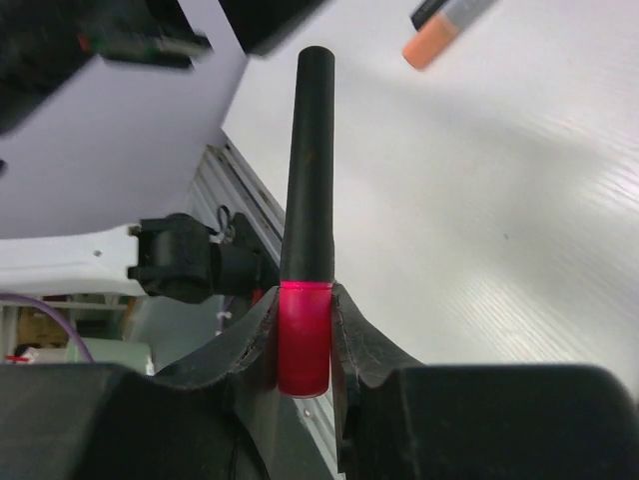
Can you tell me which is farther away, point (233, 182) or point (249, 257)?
point (233, 182)
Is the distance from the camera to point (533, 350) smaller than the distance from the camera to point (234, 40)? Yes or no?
yes
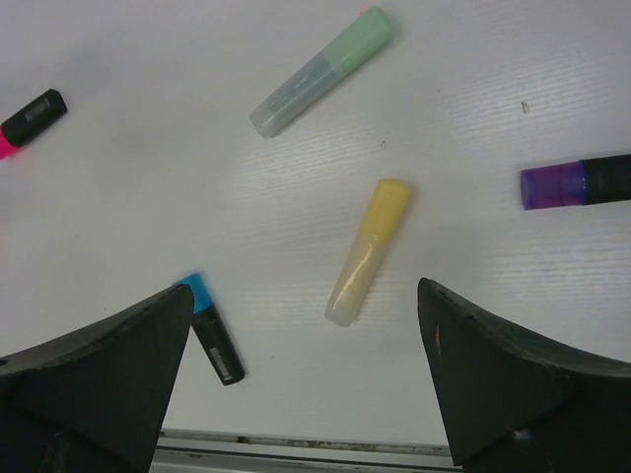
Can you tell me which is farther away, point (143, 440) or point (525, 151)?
point (525, 151)
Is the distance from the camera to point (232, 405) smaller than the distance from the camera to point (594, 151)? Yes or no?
no
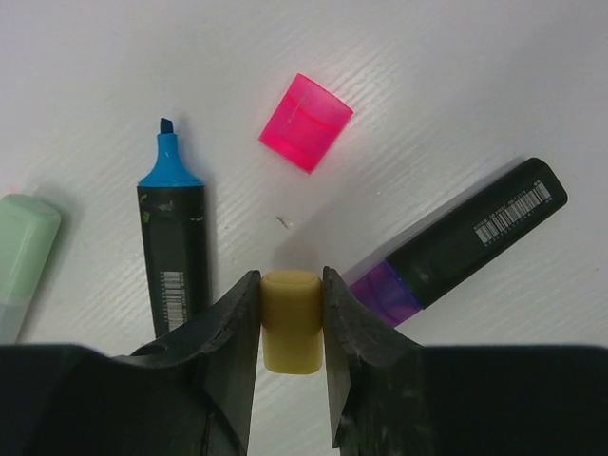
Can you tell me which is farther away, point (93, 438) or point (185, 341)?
point (185, 341)
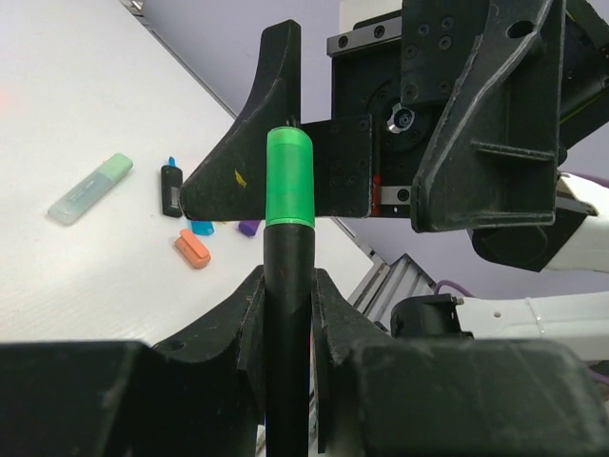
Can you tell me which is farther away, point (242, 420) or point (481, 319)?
point (481, 319)
